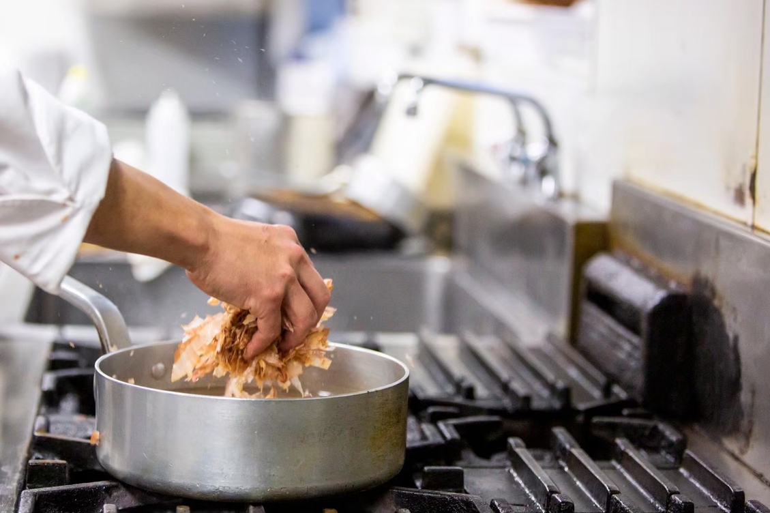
whats closer to the camera the pot rim or point (398, 179)
Use a full sentence. -> Between the pot rim and point (398, 179), the one more in the foreground is the pot rim.
Can you tell how far the sink is from the camera? In m, please. Use a full sentence. -> From the viewpoint of this photo, the sink is 2.18 m away.
I want to know how far the kitchen faucet is from the camera. In m, please. Use a full sentence. -> Along the camera's viewing axis, the kitchen faucet is 1.97 m out.
Any idea how far the white plastic bottle at (168, 142) is from the metal saucepan at (242, 428)? In m, please. Use a full sentence. -> The direct distance between the white plastic bottle at (168, 142) and the metal saucepan at (242, 428) works out to 1.38 m.
